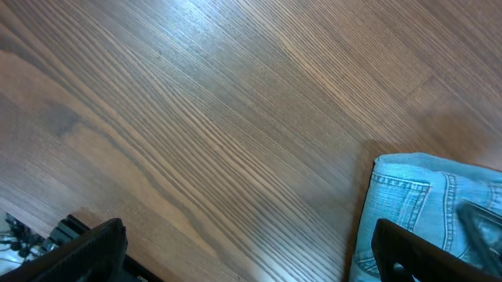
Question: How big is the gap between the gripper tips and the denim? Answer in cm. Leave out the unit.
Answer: 27.4

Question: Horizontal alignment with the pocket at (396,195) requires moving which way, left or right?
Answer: right

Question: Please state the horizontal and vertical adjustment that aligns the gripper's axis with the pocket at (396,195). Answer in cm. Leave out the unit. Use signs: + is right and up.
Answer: 17.0, -11.4

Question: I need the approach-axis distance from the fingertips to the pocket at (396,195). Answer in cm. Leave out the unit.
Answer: 16.8

